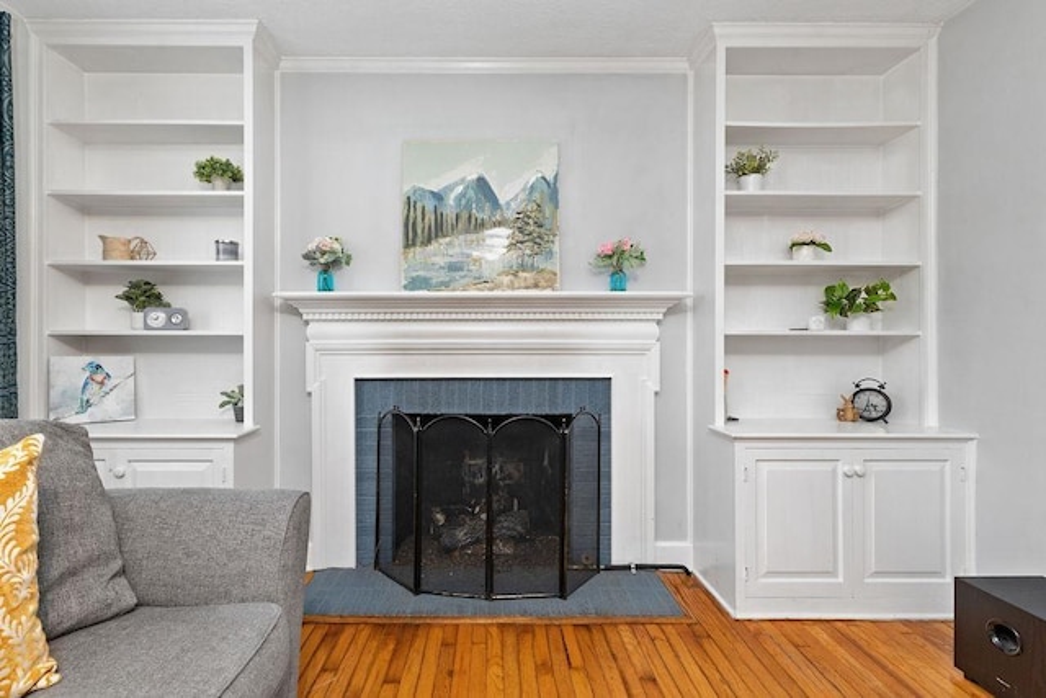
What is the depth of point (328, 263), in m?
3.10
